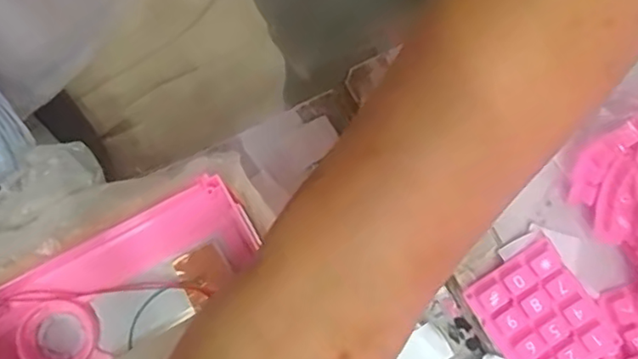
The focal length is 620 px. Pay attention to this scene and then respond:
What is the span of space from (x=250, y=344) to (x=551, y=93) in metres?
0.12

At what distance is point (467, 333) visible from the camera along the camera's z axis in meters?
0.31

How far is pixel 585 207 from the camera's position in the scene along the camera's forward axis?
311 millimetres

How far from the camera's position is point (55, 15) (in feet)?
0.85

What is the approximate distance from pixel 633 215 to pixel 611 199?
12mm

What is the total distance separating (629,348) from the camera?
11.53 inches

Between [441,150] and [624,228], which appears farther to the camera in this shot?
[624,228]

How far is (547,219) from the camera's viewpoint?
0.31 m

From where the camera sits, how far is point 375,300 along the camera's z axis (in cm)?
19.2

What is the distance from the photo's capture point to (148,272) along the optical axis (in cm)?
27.2

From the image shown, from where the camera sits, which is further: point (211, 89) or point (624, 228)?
point (211, 89)

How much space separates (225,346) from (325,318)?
3.3 centimetres

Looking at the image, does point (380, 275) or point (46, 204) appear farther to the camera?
point (46, 204)

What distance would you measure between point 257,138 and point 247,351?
152 mm

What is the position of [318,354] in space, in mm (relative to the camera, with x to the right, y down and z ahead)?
(0, 54, 190)

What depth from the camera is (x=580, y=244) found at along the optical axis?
0.31 metres

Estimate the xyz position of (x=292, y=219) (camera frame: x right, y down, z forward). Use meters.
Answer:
(-0.008, 0.013, 0.197)

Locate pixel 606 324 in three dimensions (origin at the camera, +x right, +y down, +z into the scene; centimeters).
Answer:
(13.6, 6.9, 29.4)

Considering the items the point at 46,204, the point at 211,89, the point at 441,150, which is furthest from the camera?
the point at 211,89

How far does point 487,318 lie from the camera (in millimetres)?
293

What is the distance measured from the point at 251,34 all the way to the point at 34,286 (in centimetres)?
25.6

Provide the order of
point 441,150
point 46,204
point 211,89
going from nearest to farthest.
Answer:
point 441,150, point 46,204, point 211,89
